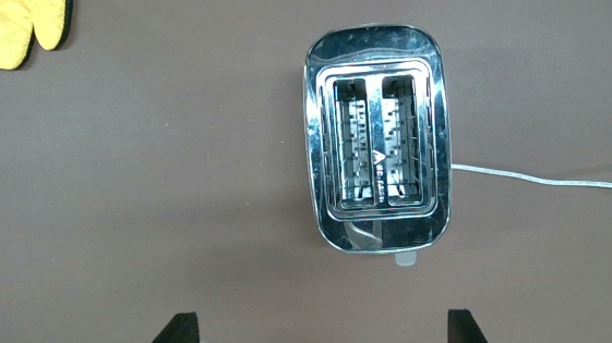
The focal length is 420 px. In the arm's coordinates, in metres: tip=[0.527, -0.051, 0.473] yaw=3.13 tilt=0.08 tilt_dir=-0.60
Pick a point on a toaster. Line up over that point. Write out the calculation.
Toaster: pixel (375, 151)
Going straight down, the gripper lands at: (358, 195)
Offset right in the image ≈ 0.020 m
Offset up in the image ≈ 0.052 m
Image right, in the arm's axes = (cos(yaw), sin(yaw)) = (cos(3.13), sin(3.13)) = (-1.000, 0.012)
Image up, in the arm's axes = (-sin(yaw), cos(yaw)) = (-0.012, -1.000)
Move = offset right × image right + offset up × image up = 0.020 × (-1.000, 0.012) + 0.052 × (-0.012, -1.000) = (-0.021, -0.052) m
Target = tip + move = (0.527, -0.051) + (-0.021, -0.052) = (0.506, -0.103) m
Length of the move = √((-0.021)² + (-0.052)²) = 0.056 m
Lined up before the move (within 0.02 m)? 0.056 ≥ 0.02, so no
